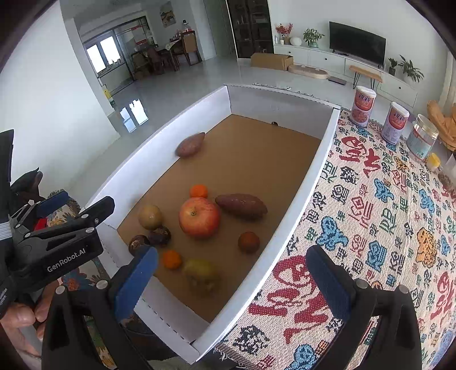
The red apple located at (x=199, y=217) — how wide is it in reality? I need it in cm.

Something like 6.3cm.

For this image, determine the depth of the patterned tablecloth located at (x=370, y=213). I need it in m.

0.252m, roughly.

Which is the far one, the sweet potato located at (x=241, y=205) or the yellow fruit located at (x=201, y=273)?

Looks like the sweet potato.

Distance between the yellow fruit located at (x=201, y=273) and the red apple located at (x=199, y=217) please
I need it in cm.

My estimate is 8.0cm.

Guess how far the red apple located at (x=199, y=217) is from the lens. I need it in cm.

Somewhere near 24.7cm.

